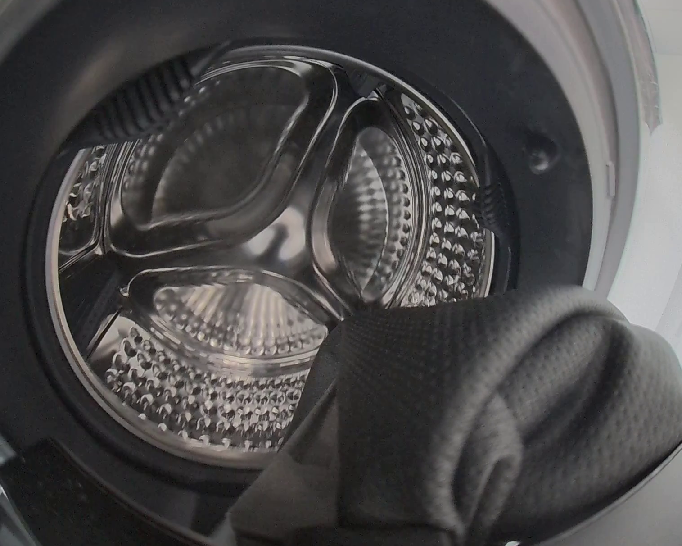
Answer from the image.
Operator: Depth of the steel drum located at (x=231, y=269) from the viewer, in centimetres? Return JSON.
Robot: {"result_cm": 31.6}
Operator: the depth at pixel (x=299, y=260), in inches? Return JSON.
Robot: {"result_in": 13.4}
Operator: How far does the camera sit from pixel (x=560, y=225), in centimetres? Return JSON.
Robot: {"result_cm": 8.5}
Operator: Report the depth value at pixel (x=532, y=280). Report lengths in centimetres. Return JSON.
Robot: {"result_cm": 13.0}
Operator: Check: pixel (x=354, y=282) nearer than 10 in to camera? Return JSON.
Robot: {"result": false}
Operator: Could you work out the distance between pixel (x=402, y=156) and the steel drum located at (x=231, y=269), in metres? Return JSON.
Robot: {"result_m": 0.322}
